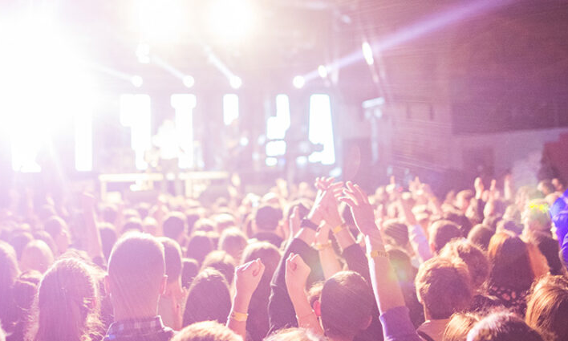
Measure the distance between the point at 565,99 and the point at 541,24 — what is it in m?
1.68

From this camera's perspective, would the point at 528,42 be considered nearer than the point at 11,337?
No

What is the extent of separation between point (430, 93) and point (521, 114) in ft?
7.35

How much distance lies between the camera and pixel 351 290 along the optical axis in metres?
1.99

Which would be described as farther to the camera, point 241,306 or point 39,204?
point 39,204

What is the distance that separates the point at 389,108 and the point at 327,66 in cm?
225

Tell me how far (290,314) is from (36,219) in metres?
5.64

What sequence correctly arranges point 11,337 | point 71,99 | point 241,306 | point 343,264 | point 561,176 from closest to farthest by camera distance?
1. point 241,306
2. point 11,337
3. point 343,264
4. point 561,176
5. point 71,99

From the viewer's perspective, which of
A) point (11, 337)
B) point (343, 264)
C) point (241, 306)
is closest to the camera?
point (241, 306)

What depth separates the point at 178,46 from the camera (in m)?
18.6

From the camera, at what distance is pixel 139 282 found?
6.58 ft

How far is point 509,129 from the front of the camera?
12.9 meters

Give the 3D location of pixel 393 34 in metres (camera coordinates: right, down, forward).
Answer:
(2.62, -3.26, 13.54)

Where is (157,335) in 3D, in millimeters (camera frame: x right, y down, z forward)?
(-423, 551, 1929)

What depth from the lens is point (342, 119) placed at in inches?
821

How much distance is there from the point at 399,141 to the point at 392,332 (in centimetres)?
1414

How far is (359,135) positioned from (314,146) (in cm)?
549

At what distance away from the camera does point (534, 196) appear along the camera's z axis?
5764 millimetres

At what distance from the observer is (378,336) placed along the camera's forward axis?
2063 mm

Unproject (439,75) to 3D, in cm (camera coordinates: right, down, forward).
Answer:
(375, -229, 1377)

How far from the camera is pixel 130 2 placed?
14.2 meters

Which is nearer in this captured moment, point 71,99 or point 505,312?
point 505,312

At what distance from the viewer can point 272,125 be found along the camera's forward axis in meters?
20.6
